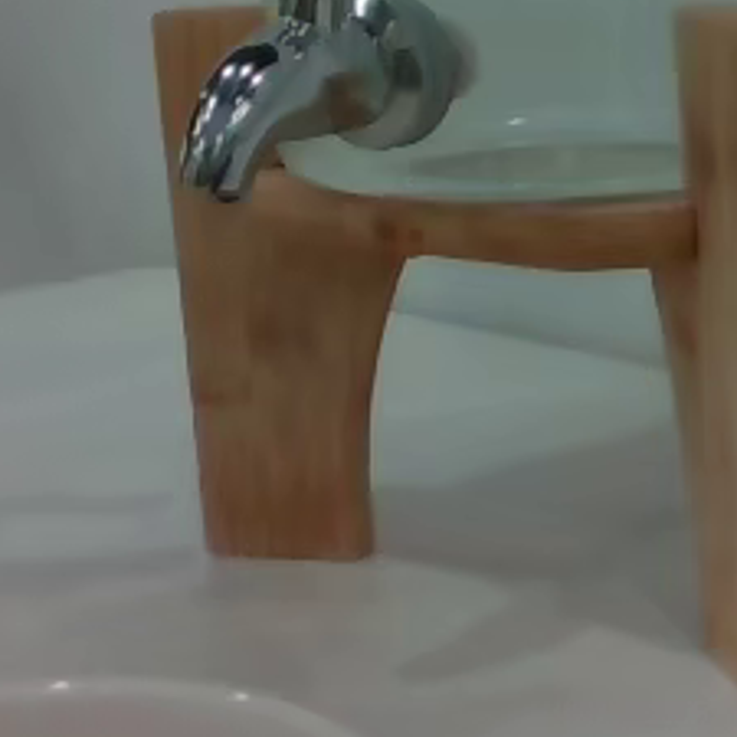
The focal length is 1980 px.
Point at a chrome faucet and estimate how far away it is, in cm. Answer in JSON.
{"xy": [355, 63], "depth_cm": 41.9}
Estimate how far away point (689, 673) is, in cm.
45.3
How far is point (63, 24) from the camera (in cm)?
95.7
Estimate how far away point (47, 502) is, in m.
0.614
